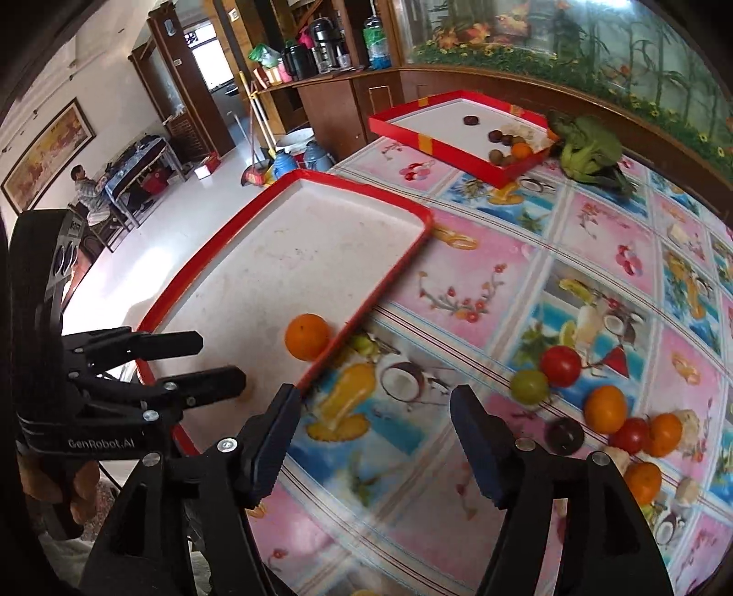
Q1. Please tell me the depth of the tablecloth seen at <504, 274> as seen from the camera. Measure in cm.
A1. 23.2 cm

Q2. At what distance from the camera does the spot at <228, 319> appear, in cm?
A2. 25.0 cm

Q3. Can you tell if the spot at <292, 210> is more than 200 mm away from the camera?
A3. yes

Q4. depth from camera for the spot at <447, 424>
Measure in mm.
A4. 178 mm

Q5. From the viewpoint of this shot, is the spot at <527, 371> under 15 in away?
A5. yes

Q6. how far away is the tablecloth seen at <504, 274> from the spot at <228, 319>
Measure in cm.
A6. 26.2 cm

